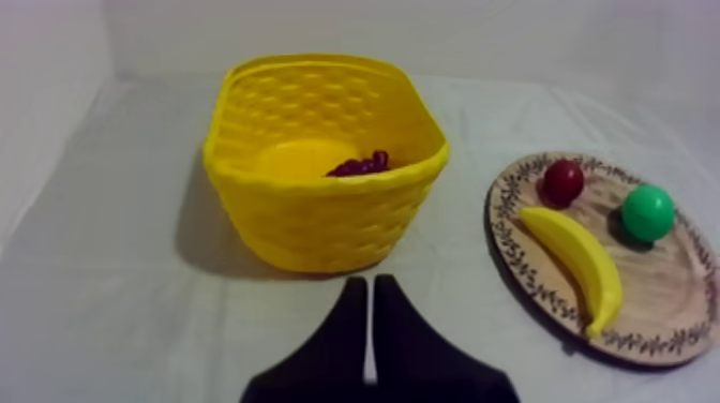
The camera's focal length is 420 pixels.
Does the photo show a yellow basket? Yes
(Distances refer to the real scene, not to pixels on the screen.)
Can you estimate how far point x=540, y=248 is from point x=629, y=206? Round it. My estimate is 13 cm.
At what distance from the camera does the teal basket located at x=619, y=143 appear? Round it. I can't tell, because I don't see any teal basket.
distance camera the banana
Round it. I'd estimate 35 cm.
